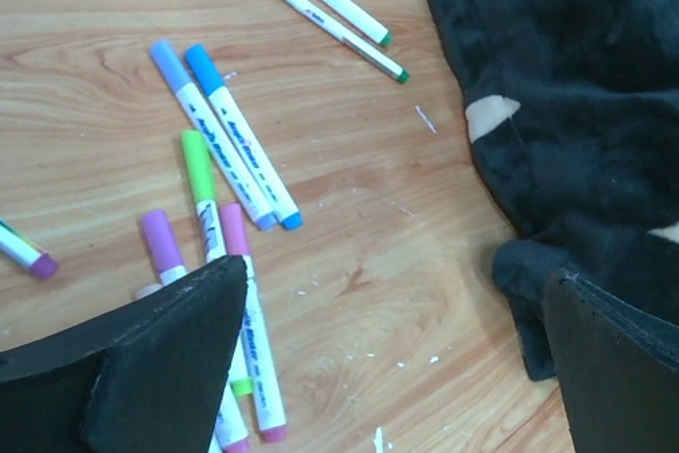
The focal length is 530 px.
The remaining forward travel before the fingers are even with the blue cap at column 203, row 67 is 17.7cm.
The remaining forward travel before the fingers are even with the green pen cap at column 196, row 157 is 11.7cm.
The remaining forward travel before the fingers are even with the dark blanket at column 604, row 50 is 24.0cm.
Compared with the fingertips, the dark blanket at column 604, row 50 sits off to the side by 14.1cm right.
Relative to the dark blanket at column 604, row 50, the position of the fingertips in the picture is lower.
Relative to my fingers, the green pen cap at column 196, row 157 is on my left.
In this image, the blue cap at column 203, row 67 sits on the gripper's left.
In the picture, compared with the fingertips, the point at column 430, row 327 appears lower.
